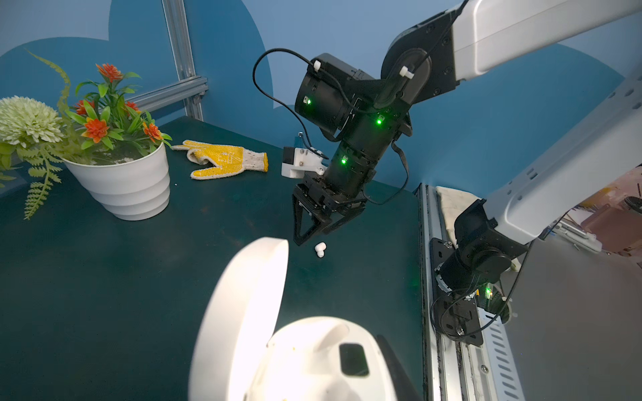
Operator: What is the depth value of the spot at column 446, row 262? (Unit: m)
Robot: Around 0.396 m.
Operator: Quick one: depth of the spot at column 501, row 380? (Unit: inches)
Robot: 12.6 in, roughly.
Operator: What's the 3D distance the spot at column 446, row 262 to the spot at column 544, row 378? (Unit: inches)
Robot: Close to 7.8 in.
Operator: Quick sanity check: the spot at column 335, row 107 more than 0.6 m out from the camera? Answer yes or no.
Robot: No
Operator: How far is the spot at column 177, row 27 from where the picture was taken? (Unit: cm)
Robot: Maybe 55.3 cm.
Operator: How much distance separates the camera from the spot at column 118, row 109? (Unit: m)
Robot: It's about 0.327 m away.
